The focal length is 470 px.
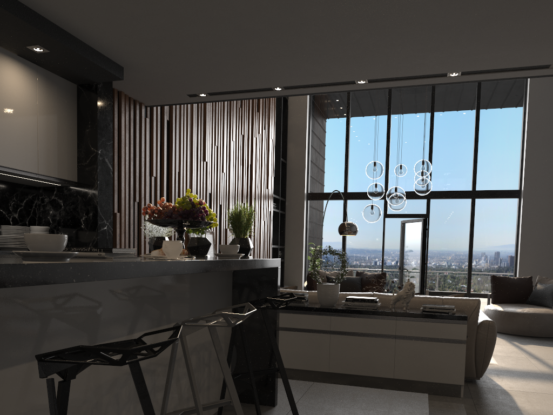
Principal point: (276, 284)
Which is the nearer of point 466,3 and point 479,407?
point 466,3

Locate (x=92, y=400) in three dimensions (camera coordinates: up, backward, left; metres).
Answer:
(-0.42, -1.71, 0.67)

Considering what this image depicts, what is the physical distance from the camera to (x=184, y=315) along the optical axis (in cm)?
236

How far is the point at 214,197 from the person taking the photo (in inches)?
254

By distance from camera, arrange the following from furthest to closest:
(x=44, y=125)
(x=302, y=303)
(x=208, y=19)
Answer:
1. (x=302, y=303)
2. (x=44, y=125)
3. (x=208, y=19)

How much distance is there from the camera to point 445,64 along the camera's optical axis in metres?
3.59

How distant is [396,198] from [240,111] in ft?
9.40

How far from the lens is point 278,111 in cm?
984

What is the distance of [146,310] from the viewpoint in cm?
203

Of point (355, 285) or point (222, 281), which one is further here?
point (355, 285)

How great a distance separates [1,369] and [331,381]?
3.32 m

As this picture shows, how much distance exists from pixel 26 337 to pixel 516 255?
9.59 meters

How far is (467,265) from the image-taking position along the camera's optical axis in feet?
31.6

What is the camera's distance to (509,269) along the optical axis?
30.9 ft

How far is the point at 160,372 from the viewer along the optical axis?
7.07 feet

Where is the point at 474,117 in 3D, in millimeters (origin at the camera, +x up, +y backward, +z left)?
(3336, -9449, -3956)

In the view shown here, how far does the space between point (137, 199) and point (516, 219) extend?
7.68 metres

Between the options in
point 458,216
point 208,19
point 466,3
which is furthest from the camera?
point 458,216

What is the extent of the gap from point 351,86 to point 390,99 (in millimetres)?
6301

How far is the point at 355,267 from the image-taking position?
10.3 meters

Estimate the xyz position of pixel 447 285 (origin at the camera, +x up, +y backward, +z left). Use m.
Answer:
(-0.02, -9.77, -3.55)

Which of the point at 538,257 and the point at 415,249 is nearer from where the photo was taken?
the point at 538,257

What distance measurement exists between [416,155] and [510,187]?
194 centimetres
